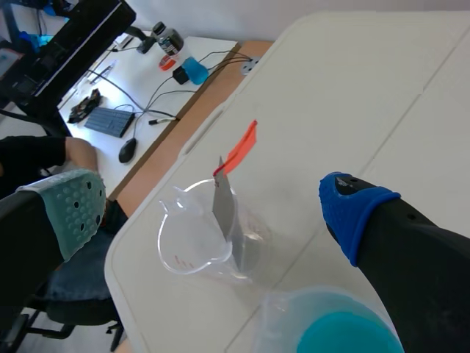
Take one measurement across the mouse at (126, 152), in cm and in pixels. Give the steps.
Real span ≈ 9.8 cm
Opposite edges: (122, 163), (134, 138)
Span in pixels = √((134 − 122)² + (163 − 138)²) = 28 px
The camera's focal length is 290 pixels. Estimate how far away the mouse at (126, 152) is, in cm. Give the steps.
Distance from the camera = focal length × real span / span in pixels = 290 × 9.8 / 28 = 101.5 cm
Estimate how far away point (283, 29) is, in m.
0.818
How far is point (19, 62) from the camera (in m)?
1.100
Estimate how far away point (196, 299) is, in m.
0.331
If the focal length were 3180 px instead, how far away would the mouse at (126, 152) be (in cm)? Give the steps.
Distance from the camera = focal length × real span / span in pixels = 3180 × 9.8 / 28 = 1113.0 cm
